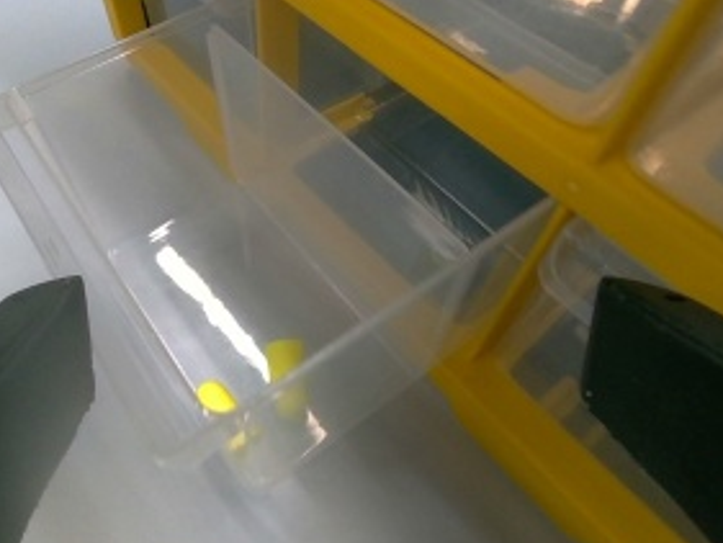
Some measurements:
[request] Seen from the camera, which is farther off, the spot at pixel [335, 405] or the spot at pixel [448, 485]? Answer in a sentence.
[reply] In terms of distance to the camera, between the spot at pixel [335, 405] and the spot at pixel [448, 485] the larger belongs to the spot at pixel [448, 485].
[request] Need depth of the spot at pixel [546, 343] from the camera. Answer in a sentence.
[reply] From the lens, the spot at pixel [546, 343] is about 173 millimetres away.
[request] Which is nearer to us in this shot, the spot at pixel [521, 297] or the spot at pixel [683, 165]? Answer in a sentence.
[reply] In the depth comparison of the spot at pixel [521, 297] and the spot at pixel [683, 165], the closer one is the spot at pixel [683, 165].
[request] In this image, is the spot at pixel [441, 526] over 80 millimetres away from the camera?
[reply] yes
